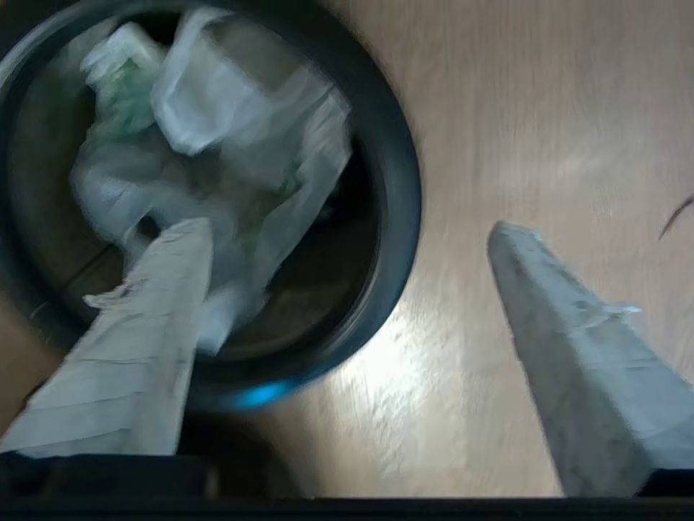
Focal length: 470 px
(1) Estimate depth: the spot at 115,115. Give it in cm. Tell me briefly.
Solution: Relative to the camera, the spot at 115,115 sits at a depth of 27.0 cm.
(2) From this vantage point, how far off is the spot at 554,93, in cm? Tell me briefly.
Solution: From where the picture was taken, the spot at 554,93 is about 51.3 cm away.
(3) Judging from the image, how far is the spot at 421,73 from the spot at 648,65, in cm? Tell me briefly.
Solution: The distance of the spot at 421,73 from the spot at 648,65 is about 23.8 cm.
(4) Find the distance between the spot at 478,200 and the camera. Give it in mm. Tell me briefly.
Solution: The spot at 478,200 has a depth from the camera of 549 mm.
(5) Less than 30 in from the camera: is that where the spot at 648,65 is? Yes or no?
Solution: yes
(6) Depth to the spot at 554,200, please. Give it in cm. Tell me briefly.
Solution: The spot at 554,200 is at a depth of 55.5 cm.
